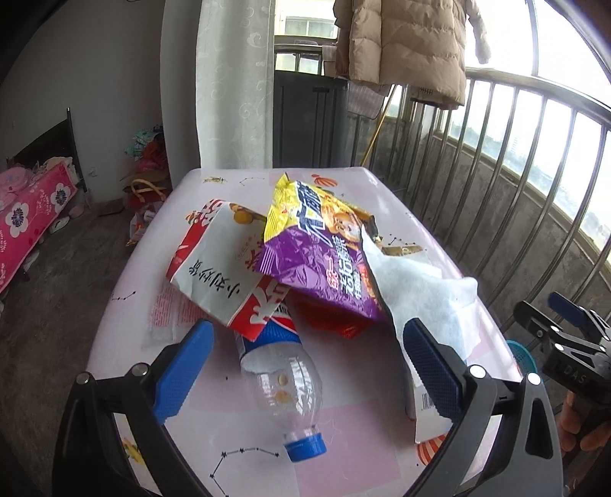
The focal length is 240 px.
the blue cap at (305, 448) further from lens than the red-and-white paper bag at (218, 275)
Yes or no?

No.

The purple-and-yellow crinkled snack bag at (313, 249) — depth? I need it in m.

Roughly 0.214 meters.

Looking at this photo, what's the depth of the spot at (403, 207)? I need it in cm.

Roughly 52.6 centimeters.

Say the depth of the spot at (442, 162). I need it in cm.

Roughly 110.2 centimeters.

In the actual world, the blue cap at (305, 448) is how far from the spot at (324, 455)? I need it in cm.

Roughly 5.2 centimeters.

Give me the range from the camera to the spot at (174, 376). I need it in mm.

Roughly 66 millimeters.

